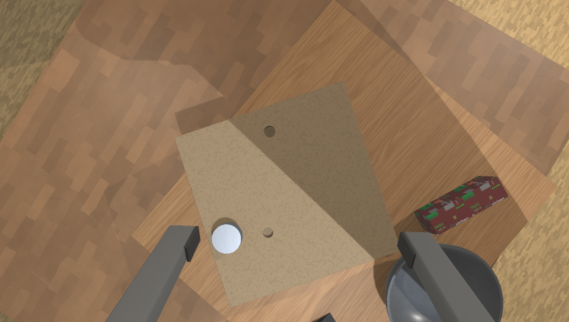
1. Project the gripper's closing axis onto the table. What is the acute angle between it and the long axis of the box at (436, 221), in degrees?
about 30 deg
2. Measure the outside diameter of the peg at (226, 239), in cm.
about 3.4 cm
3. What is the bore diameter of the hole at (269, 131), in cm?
about 1.4 cm
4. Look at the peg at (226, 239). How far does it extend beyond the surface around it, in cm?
about 1.2 cm
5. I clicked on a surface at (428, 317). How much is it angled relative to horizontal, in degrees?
about 40 deg
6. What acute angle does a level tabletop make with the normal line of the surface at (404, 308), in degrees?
about 50 deg
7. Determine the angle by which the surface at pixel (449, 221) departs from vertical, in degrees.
about 90 deg
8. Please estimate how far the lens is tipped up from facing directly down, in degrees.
about 1 deg
